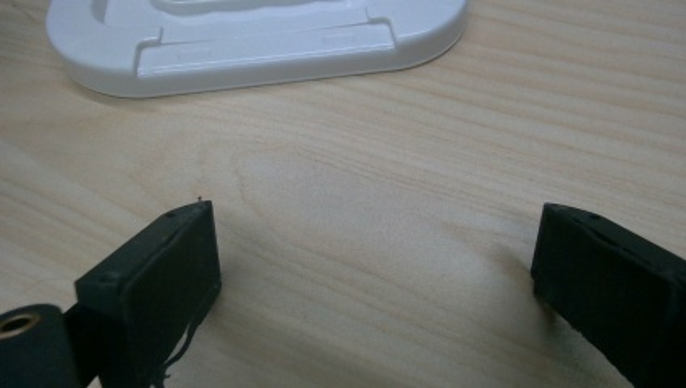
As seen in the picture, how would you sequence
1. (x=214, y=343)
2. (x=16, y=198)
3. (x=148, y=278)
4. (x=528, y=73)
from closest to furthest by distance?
1. (x=148, y=278)
2. (x=214, y=343)
3. (x=16, y=198)
4. (x=528, y=73)

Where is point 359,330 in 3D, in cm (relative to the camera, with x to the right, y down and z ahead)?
(0.5, 3.6, 9.2)

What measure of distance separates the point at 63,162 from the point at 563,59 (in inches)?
7.39

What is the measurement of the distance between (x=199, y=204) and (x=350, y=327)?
49 millimetres

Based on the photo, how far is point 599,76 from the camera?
0.134 m

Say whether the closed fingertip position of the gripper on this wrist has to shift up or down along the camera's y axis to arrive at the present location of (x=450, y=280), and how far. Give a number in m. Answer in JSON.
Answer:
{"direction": "down", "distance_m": 0.018}

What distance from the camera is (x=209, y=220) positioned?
7.7 centimetres

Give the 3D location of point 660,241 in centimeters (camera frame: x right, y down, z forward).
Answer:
(9.4, 1.4, 10.3)

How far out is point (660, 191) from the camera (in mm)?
111

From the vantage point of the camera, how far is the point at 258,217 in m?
0.107

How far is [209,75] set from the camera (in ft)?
0.413

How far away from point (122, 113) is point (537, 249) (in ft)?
0.460

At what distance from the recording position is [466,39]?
0.473 feet

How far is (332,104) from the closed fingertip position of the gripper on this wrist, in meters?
0.044

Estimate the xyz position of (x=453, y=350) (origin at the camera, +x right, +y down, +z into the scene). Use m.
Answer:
(0.028, 0.040, 0.089)

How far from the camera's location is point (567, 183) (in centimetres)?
11.2

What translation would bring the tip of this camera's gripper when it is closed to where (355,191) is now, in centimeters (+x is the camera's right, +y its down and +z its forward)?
(-0.5, -0.7, -0.1)

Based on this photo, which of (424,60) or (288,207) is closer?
(288,207)

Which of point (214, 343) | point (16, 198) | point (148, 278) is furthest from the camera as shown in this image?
point (16, 198)

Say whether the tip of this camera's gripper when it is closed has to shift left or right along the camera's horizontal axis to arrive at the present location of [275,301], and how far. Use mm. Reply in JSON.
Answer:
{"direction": "left", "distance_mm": 27}

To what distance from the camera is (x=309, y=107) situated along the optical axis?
128mm

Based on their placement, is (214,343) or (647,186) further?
(647,186)

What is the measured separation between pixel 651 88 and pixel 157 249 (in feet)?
0.561

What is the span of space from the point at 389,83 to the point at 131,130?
0.094 m

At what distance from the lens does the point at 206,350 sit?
90 mm

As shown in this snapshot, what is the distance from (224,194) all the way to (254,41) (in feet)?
0.199

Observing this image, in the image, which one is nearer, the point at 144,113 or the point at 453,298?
the point at 453,298
